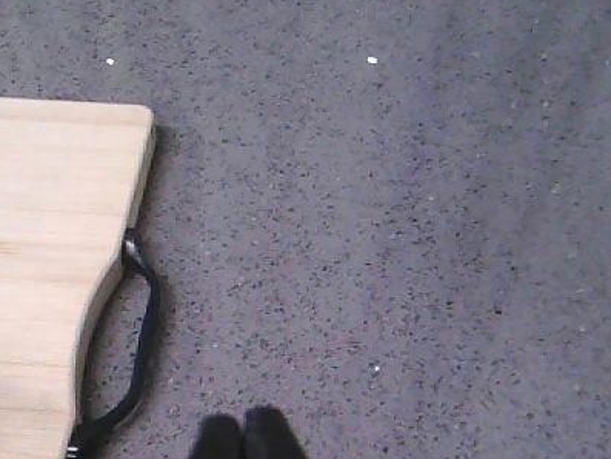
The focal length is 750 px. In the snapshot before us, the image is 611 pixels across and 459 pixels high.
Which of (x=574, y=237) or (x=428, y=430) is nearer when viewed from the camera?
(x=428, y=430)

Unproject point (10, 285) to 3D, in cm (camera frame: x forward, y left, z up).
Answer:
(30.6, 12.3, -2.3)

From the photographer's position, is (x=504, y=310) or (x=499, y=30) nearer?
(x=504, y=310)

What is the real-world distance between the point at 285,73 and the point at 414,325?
18.0 centimetres

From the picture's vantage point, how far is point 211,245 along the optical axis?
0.347 metres

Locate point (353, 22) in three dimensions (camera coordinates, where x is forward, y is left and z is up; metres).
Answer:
(0.468, -0.028, 0.125)

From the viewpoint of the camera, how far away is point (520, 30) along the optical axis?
0.466m

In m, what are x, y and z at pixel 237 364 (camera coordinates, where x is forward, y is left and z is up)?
(0.306, 0.028, -0.055)

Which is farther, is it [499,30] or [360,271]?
[499,30]

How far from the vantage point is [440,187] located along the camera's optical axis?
0.378 meters

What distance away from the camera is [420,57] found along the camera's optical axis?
1.465ft

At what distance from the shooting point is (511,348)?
318 millimetres

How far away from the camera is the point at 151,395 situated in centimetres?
29.5

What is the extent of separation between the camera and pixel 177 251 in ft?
1.130

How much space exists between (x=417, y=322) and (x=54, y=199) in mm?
172

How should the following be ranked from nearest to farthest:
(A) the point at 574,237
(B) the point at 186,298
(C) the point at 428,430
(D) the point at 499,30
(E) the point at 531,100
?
1. (C) the point at 428,430
2. (B) the point at 186,298
3. (A) the point at 574,237
4. (E) the point at 531,100
5. (D) the point at 499,30

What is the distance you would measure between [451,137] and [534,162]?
4.3 centimetres

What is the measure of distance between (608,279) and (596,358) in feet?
0.142

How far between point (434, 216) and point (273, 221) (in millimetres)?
77

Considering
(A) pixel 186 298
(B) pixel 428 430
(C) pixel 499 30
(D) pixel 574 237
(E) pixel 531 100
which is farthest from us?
(C) pixel 499 30

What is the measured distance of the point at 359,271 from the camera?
0.341 m

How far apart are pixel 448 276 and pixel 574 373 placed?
65mm

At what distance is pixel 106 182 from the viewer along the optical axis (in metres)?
0.347
